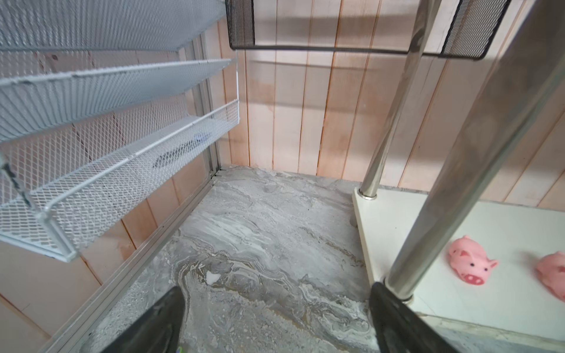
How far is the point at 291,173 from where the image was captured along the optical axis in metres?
0.502

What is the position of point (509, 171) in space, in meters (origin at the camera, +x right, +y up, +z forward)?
(0.487, 0.017, 0.415)

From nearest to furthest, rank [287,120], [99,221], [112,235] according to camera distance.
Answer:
[99,221]
[112,235]
[287,120]

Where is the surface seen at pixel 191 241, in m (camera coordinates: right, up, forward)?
(-0.143, -0.095, 0.330)

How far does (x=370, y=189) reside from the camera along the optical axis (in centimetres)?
31.6

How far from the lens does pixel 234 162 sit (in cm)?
56.0

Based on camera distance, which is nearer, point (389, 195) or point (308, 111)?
point (389, 195)

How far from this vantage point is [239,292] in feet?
0.862

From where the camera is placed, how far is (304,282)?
0.901 ft

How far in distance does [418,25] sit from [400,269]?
248mm

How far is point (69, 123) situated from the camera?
0.731 feet

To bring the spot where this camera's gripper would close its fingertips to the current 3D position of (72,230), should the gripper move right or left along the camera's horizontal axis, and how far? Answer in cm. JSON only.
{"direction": "left", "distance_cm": 14.7}

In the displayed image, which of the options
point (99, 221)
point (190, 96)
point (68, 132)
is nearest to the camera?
point (99, 221)

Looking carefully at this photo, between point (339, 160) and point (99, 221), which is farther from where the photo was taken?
point (339, 160)

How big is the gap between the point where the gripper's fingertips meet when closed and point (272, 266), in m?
0.210

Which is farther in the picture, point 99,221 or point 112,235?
point 112,235

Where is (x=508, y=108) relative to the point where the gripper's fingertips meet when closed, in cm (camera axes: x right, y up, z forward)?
(11.9, 8.6, 0.7)

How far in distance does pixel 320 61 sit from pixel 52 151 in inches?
16.99

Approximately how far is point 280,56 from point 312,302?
426 millimetres

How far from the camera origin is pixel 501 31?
0.322 meters

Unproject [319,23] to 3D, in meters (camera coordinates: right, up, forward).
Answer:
(0.080, 0.277, 0.373)

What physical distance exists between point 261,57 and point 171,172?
315 millimetres

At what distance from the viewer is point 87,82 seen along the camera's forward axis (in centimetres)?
14.5

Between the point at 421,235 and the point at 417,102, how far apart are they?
355 millimetres

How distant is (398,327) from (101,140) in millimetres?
350

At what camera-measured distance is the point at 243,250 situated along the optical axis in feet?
1.034

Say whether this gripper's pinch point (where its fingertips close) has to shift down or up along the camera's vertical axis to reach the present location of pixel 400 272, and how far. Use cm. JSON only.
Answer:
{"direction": "down", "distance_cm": 2.8}
